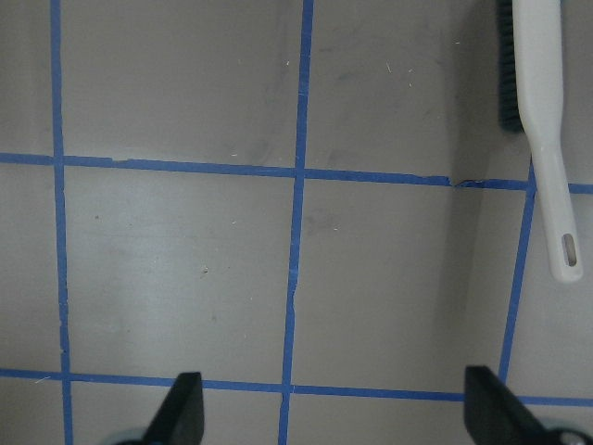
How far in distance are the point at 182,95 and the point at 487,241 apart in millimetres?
345

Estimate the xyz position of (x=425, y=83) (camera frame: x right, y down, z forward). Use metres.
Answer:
(0.125, -0.137, 0.421)

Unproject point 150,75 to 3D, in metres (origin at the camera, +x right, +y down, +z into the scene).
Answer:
(-0.144, -0.145, 0.419)

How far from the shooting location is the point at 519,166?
1.426 feet

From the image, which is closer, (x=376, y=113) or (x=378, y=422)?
(x=376, y=113)

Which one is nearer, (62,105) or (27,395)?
(62,105)

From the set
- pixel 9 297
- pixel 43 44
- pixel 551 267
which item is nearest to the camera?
pixel 551 267

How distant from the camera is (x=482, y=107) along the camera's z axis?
16.70 inches

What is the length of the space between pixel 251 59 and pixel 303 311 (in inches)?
10.32

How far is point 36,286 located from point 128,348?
0.117 m

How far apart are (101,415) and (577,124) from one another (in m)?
0.597

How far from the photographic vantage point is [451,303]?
0.461m

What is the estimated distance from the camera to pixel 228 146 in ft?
1.416

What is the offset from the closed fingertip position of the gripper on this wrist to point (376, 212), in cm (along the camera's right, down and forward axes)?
(6.9, -7.0, 28.3)

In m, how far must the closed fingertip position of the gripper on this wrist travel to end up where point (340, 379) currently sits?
0.340

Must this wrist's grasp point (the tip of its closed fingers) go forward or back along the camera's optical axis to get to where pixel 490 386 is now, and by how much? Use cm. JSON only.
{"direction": "back", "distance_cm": 3.2}

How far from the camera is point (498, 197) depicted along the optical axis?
1.445ft

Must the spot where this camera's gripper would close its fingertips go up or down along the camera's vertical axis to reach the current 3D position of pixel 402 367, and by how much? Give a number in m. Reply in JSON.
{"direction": "down", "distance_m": 0.101}

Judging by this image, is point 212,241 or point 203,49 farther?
point 212,241

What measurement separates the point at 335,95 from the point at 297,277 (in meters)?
0.190

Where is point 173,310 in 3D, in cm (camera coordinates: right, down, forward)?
(-13.4, 9.3, 46.3)

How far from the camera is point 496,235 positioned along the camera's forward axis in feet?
1.469

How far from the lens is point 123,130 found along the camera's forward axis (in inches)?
16.88

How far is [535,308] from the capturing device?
0.462 meters

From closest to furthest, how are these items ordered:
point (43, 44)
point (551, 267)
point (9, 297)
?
point (551, 267) → point (43, 44) → point (9, 297)

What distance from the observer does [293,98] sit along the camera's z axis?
1.389 feet

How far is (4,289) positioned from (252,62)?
35.7 centimetres
